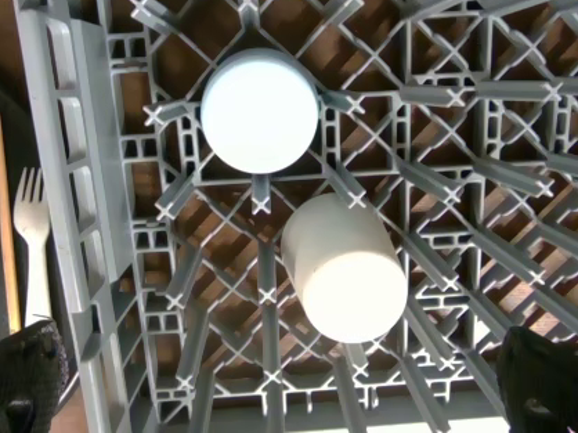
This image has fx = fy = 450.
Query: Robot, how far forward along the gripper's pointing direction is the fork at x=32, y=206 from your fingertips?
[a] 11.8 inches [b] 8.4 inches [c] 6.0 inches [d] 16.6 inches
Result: [b]
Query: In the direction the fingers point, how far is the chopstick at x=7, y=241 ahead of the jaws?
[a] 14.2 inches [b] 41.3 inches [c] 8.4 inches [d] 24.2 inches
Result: [c]
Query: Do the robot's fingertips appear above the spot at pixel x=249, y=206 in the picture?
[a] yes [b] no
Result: [b]
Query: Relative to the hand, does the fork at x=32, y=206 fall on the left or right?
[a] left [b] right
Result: [a]
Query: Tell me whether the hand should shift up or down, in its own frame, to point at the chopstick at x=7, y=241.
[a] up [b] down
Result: [b]
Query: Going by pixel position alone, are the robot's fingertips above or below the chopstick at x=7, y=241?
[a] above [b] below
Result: [b]
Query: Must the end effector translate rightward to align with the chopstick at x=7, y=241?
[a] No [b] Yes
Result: [a]
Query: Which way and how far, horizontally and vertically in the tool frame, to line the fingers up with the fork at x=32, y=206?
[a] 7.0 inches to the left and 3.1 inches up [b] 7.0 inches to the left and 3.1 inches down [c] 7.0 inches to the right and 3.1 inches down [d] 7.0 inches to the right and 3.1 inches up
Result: [b]
